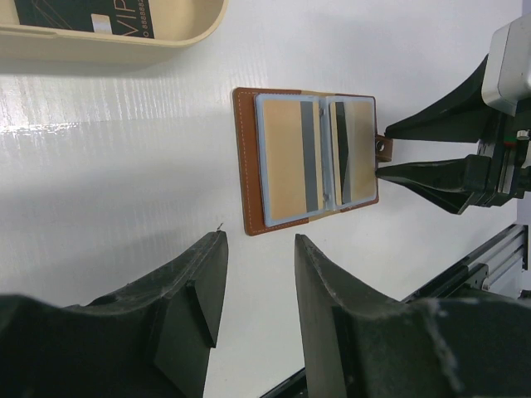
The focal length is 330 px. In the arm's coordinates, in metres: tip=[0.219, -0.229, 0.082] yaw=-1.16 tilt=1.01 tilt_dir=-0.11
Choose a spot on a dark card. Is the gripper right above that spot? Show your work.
Dark card: at (111, 16)
Where the gripper would land: (187, 219)
Offset right in the image ≈ -0.045 m
Offset up in the image ≈ 0.109 m
Image right, in the arm's axes = (cos(yaw), sin(yaw)) = (cos(-1.16), sin(-1.16)) = (0.399, -0.917)
Image up, in the arm's axes = (-sin(yaw), cos(yaw)) = (0.917, 0.399)
Move = offset right × image right + offset up × image up = -0.045 × (0.399, -0.917) + 0.109 × (0.917, 0.399) = (0.082, 0.085) m
New position = tip + move = (0.219, -0.229) + (0.082, 0.085) = (0.301, -0.144) m
Length of the move = √(0.082² + 0.085²) = 0.118 m
Lined up (within 0.02 m)? 0.118 ≥ 0.02, so no
